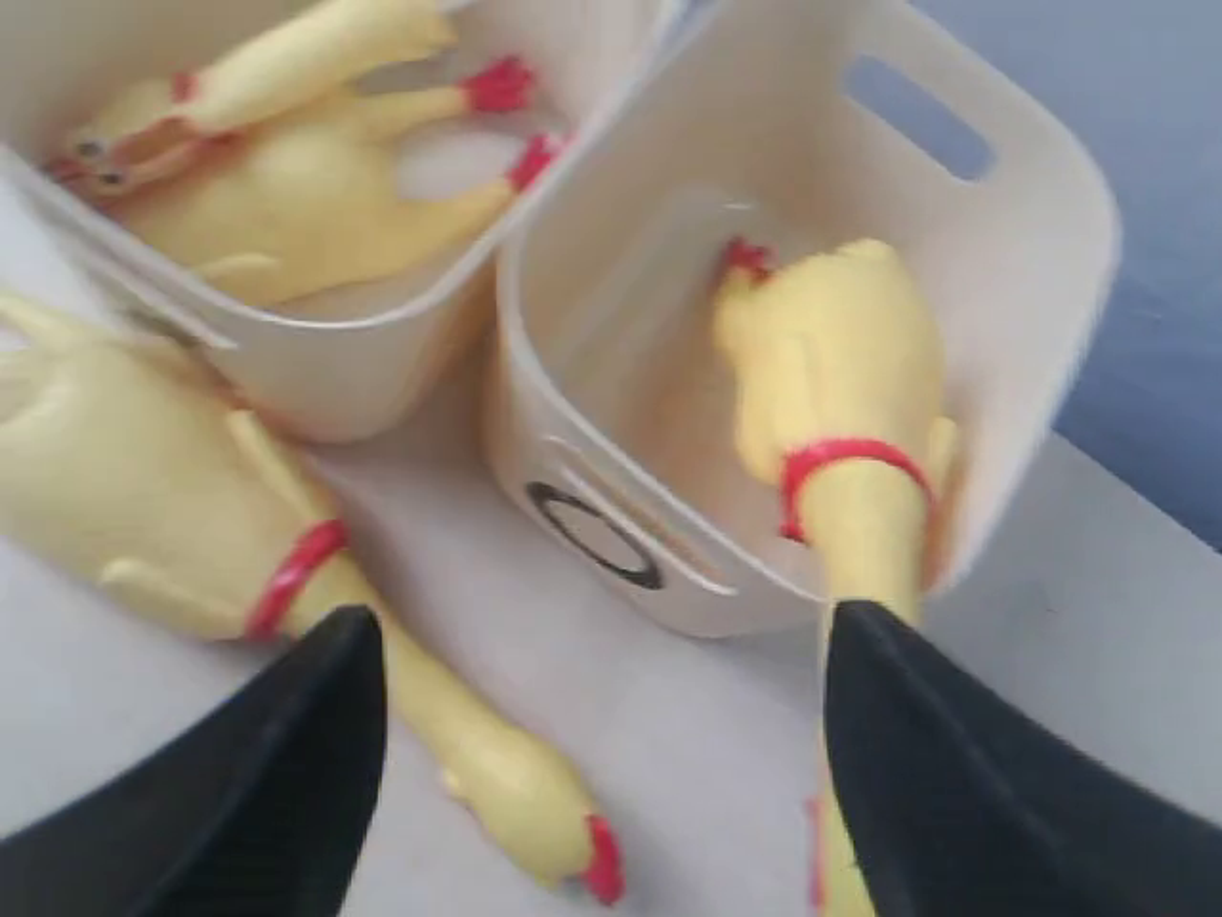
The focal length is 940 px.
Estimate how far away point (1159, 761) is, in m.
0.46
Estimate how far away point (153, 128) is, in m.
0.34
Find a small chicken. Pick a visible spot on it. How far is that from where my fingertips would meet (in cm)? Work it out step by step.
Where the fingertips would meet: at (605, 668), depth: about 12.0 cm
Small chicken: at (291, 211), depth: about 36.7 cm
Forward = object depth - fingertip depth = 36.7 - 12.0 = 24.7 cm
Right of the fingertips: about -12.3 cm
Down from the fingertips: about -11.2 cm
Distance = sqrt(forward^2 + right^2 + down^2) = sqrt(24.7^2 + (-12.3)^2 + (-11.2)^2) = 29.8 cm
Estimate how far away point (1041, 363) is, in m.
0.35
